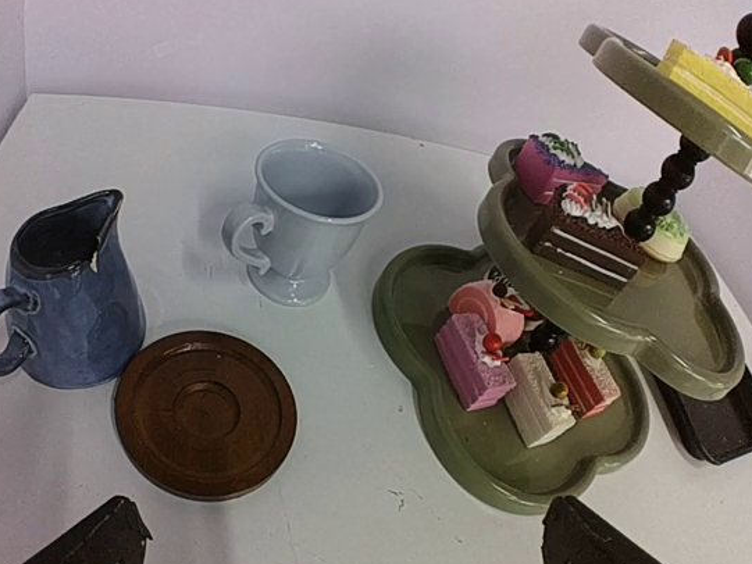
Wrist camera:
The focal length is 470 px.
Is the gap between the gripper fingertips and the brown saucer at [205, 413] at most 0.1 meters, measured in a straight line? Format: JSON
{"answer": false}
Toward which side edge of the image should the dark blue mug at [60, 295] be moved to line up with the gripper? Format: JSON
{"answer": "right"}
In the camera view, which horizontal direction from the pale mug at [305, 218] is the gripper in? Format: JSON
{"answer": "right"}
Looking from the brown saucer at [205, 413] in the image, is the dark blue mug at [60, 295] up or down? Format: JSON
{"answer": "up"}
